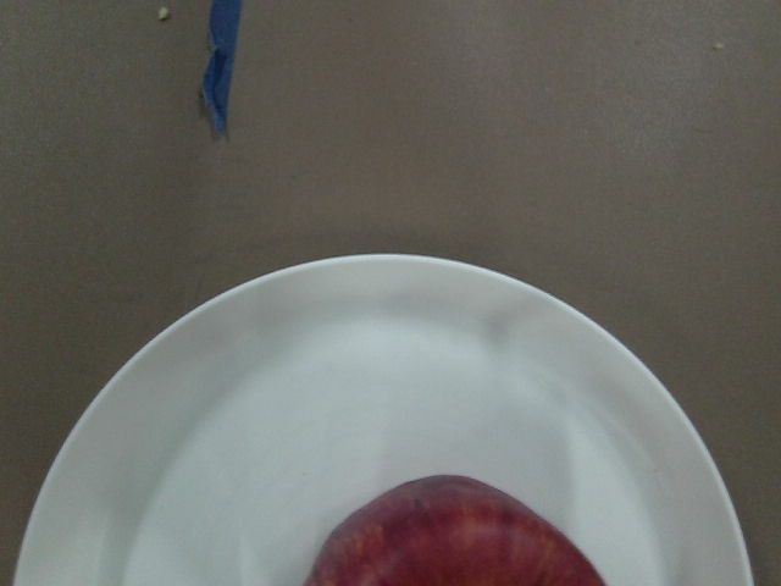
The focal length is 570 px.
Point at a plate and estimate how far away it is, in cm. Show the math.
Pixel: (334, 381)
Edges: (79, 420), (687, 420)
Apparent span = 687 - 79 = 608 px
Physical span: about 15.9 cm
Distance from the camera = focal length * physical span / apparent span = 570 * 15.9 / 608 = 14.9 cm
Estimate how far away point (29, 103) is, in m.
0.179
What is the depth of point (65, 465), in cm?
14.4
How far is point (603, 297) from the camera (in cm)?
17.2
